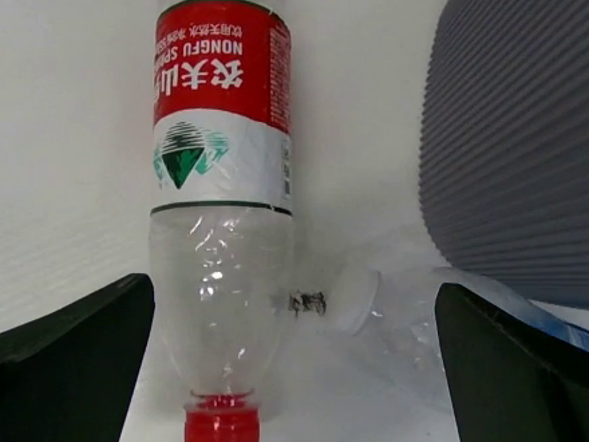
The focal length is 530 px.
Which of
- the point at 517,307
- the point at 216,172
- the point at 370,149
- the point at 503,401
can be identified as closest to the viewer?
the point at 503,401

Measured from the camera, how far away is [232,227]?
8.22 inches

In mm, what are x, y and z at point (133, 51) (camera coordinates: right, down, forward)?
(-85, -89, 281)

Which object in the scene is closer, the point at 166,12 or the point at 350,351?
the point at 166,12

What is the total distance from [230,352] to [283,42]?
0.135 meters

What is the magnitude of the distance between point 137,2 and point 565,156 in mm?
232

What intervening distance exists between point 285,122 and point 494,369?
15.4 centimetres

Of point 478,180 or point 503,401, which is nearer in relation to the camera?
point 503,401

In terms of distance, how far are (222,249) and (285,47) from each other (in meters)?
0.096

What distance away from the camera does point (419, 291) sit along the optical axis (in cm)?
27.9

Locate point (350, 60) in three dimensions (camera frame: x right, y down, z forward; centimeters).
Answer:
(3.2, -9.0, 29.9)

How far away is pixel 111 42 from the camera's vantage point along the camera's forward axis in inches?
11.04

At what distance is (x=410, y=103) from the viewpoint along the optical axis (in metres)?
0.299

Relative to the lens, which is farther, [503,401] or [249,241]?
[249,241]

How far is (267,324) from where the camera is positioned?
22.1 centimetres

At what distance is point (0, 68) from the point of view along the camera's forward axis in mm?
269

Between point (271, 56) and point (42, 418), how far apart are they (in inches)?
6.69

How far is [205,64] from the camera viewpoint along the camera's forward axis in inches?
8.33

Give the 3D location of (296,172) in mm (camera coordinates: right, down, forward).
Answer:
(1, -26, 282)

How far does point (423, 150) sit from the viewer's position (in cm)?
28.9

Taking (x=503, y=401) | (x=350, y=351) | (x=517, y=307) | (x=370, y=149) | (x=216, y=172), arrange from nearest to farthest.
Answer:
(x=503, y=401)
(x=216, y=172)
(x=517, y=307)
(x=350, y=351)
(x=370, y=149)

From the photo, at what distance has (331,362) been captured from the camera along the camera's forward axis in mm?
266

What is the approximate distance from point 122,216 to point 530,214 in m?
0.188
